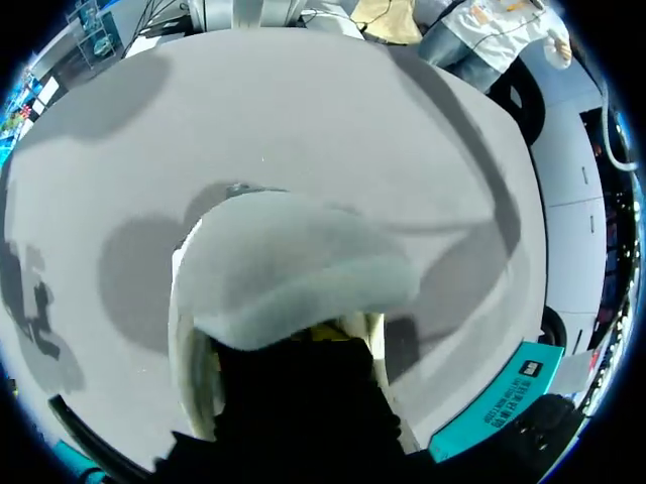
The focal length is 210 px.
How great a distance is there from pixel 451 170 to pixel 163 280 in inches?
12.46

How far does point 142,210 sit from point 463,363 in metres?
0.40

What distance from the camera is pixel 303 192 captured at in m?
0.16

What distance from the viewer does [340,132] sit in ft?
0.57

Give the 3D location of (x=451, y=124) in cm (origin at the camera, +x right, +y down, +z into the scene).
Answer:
(19.7, -16.9, 22.9)

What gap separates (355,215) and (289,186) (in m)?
0.06

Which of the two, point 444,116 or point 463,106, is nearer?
point 444,116

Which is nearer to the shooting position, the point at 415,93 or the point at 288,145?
the point at 288,145

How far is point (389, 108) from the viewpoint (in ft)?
0.64

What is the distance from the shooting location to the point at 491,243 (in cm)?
23.5

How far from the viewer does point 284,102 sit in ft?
0.53

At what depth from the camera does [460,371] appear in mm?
207

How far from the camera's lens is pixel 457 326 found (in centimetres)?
20.4

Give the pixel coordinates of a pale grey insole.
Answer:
(293, 267)

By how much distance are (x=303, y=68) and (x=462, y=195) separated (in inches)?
9.40

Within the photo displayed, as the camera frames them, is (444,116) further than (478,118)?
No

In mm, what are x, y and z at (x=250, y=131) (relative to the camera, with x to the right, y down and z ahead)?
(-53, -90, 152)

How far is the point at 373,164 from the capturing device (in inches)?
7.14
